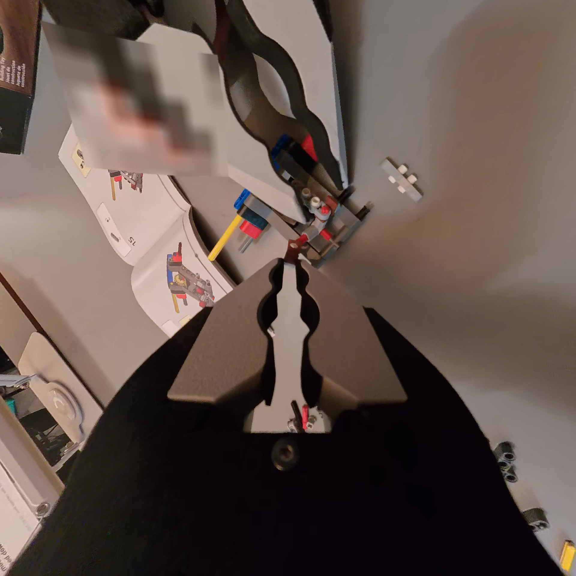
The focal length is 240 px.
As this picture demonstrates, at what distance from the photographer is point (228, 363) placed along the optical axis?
74 millimetres

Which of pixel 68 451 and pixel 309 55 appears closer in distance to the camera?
pixel 309 55

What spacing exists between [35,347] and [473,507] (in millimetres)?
556

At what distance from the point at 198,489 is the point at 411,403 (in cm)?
5.3

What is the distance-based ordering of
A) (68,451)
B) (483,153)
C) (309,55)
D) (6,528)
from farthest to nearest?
(68,451), (6,528), (483,153), (309,55)

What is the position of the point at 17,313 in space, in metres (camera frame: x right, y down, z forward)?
(-0.428, 0.041, 0.383)

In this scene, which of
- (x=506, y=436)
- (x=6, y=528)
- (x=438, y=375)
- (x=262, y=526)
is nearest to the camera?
(x=262, y=526)

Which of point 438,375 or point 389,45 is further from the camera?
point 389,45

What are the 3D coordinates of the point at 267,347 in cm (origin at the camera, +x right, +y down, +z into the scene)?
(-0.7, 2.0, 7.9)

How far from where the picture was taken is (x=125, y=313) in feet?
0.920

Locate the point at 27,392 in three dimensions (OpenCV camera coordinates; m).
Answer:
(-2.256, 0.904, 2.090)

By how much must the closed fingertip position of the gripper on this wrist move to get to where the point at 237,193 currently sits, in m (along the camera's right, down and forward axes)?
(-0.039, -0.059, 0.033)

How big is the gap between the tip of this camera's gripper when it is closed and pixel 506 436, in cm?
18.8

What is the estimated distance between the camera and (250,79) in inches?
6.26

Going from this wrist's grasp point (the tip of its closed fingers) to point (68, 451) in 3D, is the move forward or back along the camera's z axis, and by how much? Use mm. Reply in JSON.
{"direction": "forward", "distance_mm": 229}

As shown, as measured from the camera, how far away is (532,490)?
168mm

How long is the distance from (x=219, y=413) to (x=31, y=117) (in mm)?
366

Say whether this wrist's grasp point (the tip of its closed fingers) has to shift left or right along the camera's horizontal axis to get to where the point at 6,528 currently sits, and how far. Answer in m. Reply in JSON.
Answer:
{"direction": "left", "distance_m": 0.290}

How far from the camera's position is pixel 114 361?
0.319 m

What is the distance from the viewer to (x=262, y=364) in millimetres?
73

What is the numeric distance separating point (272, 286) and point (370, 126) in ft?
0.375

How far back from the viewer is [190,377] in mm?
69

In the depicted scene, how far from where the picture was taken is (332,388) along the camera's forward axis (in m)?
0.067

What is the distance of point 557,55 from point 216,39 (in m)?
0.159

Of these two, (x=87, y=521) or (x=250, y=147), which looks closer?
(x=87, y=521)

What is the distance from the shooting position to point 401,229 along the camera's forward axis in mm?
152

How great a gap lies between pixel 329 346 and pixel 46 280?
1.372ft
